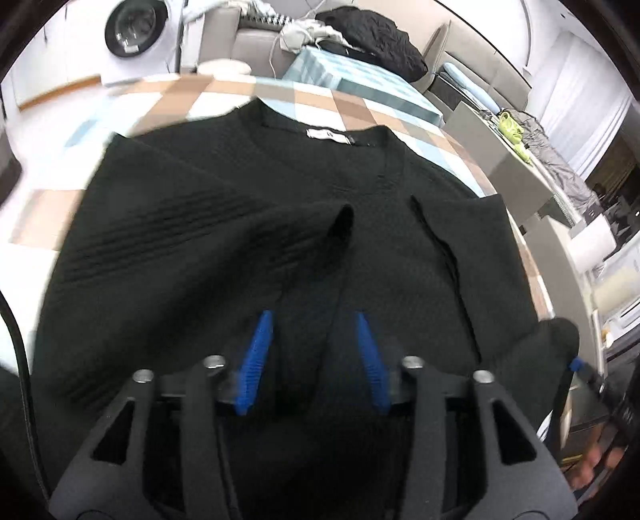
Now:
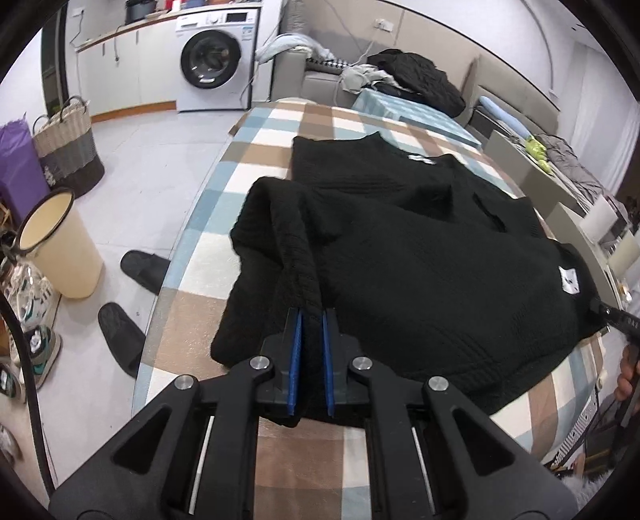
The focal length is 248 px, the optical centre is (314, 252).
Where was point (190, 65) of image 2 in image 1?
[115, 33]
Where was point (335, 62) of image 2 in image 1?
[276, 18]
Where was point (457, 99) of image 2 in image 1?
[417, 62]
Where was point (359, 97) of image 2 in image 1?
[298, 57]
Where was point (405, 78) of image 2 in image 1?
[358, 36]
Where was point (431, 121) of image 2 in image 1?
[381, 84]
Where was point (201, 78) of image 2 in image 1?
[125, 47]
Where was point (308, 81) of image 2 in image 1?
[241, 39]
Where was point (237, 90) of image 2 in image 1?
[165, 55]
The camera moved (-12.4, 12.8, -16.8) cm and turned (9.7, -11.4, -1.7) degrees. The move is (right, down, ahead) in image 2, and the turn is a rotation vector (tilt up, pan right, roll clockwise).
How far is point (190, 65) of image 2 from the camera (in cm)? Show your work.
In image 1: (115, 33)
Lens distortion: too large to triangulate
Estimated depth ≈ 128.3 cm
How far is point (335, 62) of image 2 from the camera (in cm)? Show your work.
In image 1: (276, 18)
Lens distortion: too large to triangulate
Estimated depth ≈ 141.3 cm
